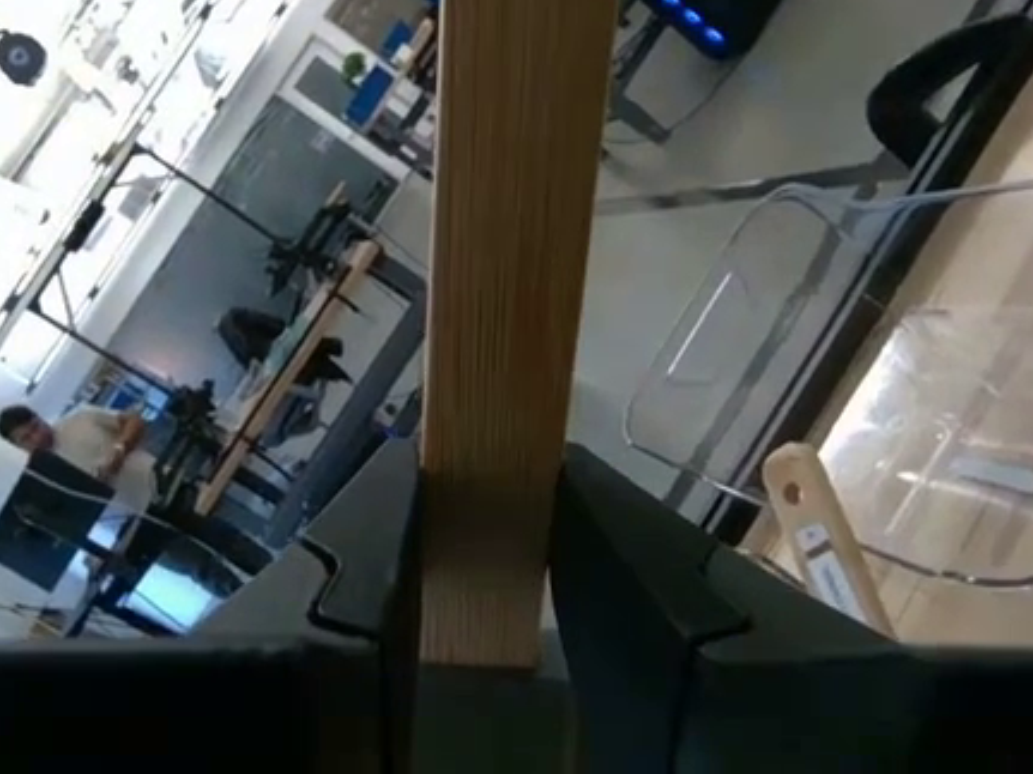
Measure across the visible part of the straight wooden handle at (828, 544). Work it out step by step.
True span ~ 2.1 cm
Endpoints: (796, 559), (852, 534)
Span in pixels = sqrt((852 - 796)**2 + (559 - 534)**2) = 61 px
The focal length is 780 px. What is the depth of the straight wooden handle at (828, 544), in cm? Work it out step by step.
Distance = focal length * true span / span in pixels = 780 * 2.1 / 61 = 26.9 cm
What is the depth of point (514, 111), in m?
0.077
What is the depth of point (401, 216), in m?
4.077
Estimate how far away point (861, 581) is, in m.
0.259
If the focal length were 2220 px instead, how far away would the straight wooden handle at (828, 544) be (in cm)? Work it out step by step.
Distance = focal length * true span / span in pixels = 2220 * 2.1 / 61 = 76.4 cm
